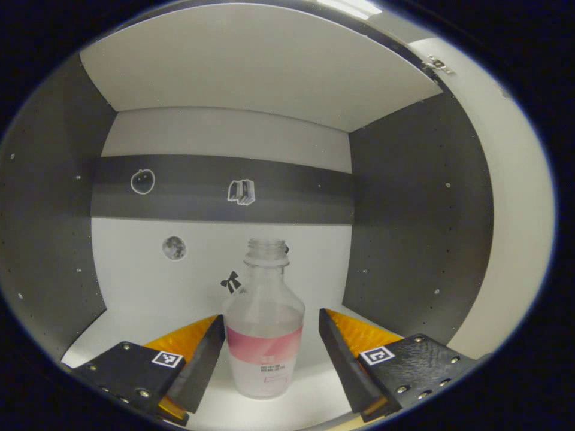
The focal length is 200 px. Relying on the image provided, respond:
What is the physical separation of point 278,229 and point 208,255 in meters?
0.128

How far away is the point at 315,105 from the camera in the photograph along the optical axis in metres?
0.288

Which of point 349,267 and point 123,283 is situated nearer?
point 123,283

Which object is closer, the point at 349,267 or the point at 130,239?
the point at 130,239

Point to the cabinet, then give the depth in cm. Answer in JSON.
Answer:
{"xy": [216, 287], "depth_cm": 28.8}

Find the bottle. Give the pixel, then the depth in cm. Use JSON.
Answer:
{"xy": [265, 335], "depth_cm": 10.6}

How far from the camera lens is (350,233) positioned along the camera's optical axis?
0.387m

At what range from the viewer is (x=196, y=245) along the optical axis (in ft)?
0.904

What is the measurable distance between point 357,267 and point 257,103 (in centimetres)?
40.4

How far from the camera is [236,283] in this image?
30.1 cm

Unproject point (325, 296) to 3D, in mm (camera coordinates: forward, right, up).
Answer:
(372, 86, -195)

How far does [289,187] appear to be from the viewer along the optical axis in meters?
0.330

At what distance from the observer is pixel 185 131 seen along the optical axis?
263 mm

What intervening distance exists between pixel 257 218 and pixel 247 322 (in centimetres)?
21.7

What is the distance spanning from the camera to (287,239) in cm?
33.2

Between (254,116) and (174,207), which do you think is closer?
(174,207)

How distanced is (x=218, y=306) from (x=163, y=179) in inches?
10.41

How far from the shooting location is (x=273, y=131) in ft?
1.049

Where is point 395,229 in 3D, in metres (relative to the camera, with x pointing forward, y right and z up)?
(0.292, 0.186, -0.026)
